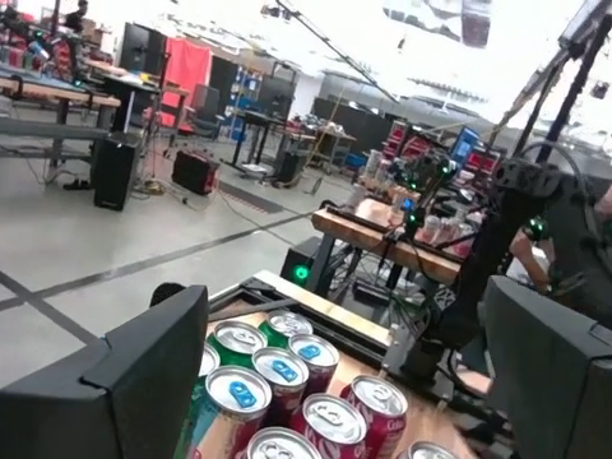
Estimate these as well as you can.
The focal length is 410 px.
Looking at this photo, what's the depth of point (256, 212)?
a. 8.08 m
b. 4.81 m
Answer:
b. 4.81 m
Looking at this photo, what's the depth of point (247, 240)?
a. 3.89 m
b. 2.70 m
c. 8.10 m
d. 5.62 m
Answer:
a. 3.89 m
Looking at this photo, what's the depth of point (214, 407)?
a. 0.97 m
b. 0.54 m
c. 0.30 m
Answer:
c. 0.30 m
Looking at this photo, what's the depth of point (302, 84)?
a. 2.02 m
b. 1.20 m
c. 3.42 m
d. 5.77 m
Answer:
d. 5.77 m
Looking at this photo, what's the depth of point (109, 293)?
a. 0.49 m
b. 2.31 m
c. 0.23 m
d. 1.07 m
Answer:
b. 2.31 m
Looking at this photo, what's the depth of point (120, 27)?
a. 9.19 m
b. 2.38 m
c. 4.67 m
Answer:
c. 4.67 m
